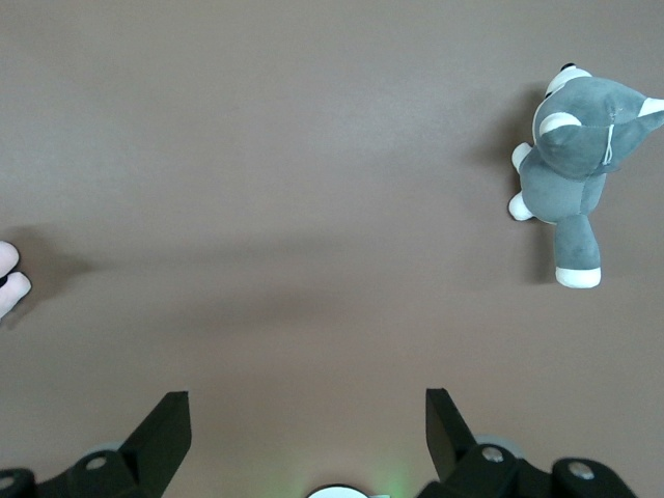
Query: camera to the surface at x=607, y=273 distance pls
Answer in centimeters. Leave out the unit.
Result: 61.3
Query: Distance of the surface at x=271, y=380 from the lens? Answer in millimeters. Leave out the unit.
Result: 664
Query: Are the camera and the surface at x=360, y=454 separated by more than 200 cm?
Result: No.
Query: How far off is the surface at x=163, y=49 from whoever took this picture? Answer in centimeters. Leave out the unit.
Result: 57.0
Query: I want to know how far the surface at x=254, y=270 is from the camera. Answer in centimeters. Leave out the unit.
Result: 62.9
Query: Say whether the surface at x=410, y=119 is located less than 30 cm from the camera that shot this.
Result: No.
